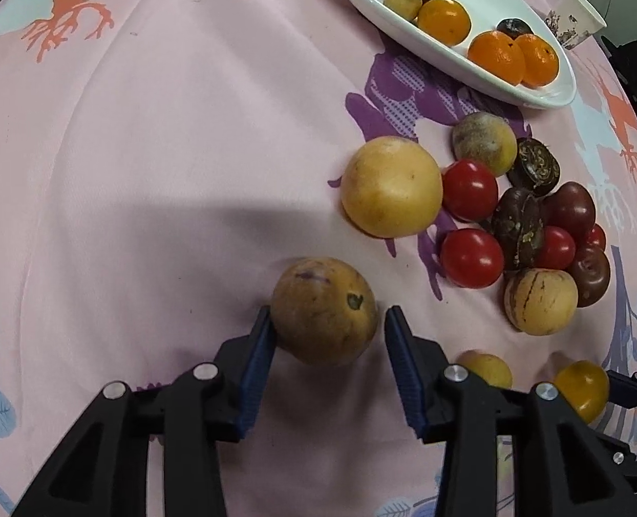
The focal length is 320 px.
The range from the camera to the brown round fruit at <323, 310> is 10 centimetres.
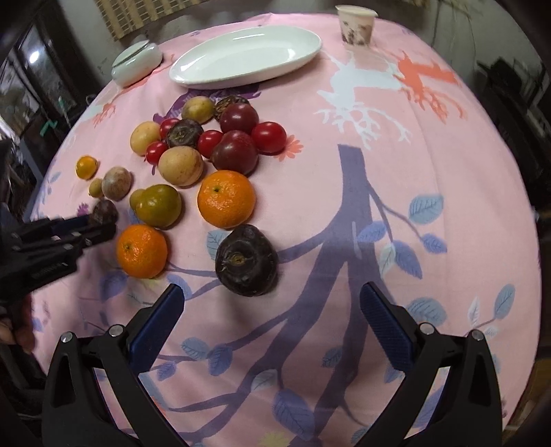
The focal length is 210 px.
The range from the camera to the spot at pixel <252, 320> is 14 centimetres.
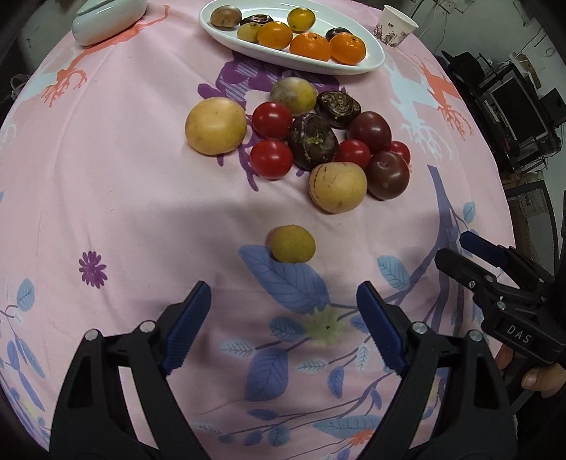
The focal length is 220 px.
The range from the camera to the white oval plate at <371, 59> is 21 centimetres.
